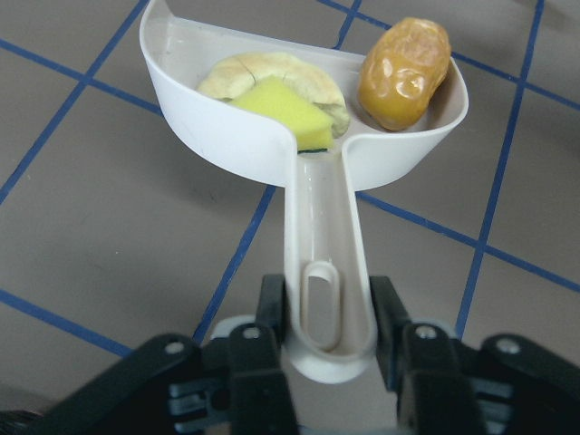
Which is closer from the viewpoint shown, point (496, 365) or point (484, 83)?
point (496, 365)

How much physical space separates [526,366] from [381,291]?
0.167ft

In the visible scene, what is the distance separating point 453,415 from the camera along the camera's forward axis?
0.262 feet

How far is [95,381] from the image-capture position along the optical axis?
0.299 ft

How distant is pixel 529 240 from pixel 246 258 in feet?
1.07

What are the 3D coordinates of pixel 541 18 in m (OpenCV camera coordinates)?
(0.361, -0.289, 0.608)

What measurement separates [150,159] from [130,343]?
0.638 ft

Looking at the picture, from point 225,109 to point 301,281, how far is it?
94 mm

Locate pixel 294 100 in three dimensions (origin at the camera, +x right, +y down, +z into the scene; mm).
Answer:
(1, -70, 251)

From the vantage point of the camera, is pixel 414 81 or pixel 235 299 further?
pixel 235 299

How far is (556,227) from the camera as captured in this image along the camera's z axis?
1.631 feet

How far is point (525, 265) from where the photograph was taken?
0.47m

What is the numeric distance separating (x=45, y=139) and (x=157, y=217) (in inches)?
5.66

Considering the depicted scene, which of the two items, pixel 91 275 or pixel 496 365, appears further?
pixel 91 275

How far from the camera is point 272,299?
134 millimetres

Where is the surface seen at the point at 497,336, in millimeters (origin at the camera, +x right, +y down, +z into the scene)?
(52, 31, 108)

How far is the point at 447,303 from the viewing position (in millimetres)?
444

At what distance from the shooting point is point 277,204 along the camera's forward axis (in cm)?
45.9

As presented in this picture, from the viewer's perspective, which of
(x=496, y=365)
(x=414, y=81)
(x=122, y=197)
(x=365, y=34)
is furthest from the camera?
(x=365, y=34)

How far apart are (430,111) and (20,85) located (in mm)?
426

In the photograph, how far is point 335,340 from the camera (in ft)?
0.49

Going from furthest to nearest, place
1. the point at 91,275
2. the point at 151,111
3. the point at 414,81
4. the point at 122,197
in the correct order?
the point at 151,111 → the point at 122,197 → the point at 91,275 → the point at 414,81

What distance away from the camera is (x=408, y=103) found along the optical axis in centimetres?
27.3
